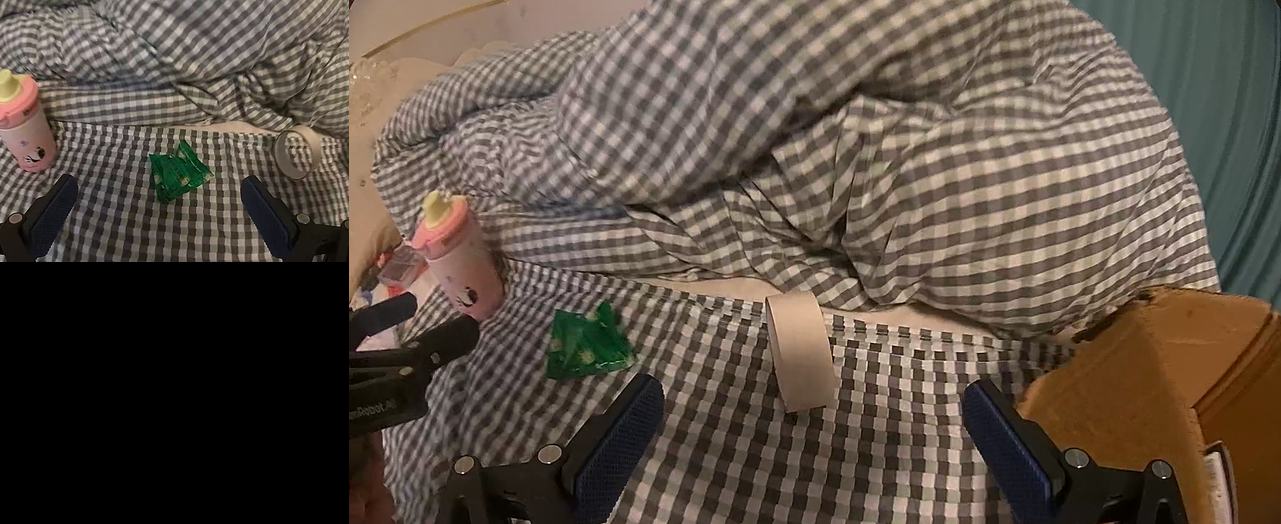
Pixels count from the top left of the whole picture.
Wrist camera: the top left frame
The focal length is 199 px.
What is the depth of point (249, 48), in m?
0.25
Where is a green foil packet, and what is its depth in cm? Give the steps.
Pixel: (178, 176)
Edge pixels: (169, 154), (188, 192)
Size in pixels = √((188 - 169)² + (192 - 154)²) = 42 px
Real size ≈ 5.6 cm
Depth = focal length × real size / size in pixels = 199 × 5.6 / 42 = 26.5 cm
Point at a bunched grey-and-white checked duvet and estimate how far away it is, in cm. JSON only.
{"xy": [167, 38], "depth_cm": 24.4}
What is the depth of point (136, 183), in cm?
25.8
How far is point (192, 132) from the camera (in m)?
0.33
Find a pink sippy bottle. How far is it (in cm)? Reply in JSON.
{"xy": [20, 123], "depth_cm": 20.0}
